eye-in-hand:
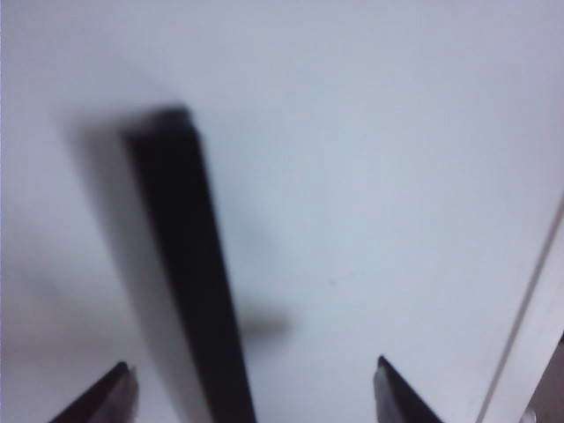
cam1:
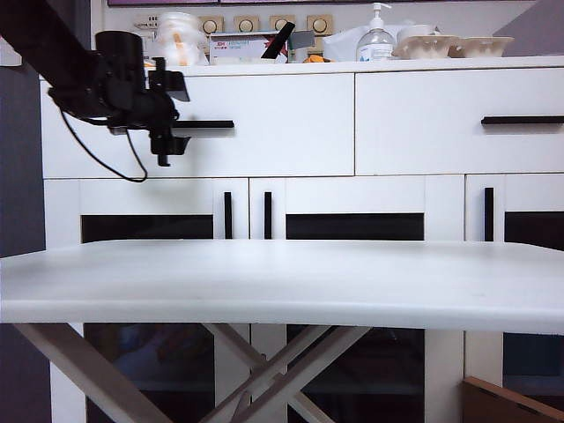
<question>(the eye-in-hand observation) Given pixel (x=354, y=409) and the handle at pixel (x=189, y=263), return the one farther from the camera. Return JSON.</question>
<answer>{"estimate": "pixel (x=354, y=409)"}</answer>
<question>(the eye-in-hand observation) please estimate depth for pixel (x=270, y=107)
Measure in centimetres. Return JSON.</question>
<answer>{"estimate_cm": 8.7}</answer>
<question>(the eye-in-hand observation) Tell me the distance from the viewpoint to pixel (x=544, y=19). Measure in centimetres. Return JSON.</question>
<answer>{"estimate_cm": 8.2}</answer>
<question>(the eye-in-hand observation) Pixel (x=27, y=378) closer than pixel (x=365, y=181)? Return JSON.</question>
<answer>{"estimate": false}</answer>
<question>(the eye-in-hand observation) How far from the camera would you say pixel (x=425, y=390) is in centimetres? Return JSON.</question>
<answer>{"estimate_cm": 15.6}</answer>
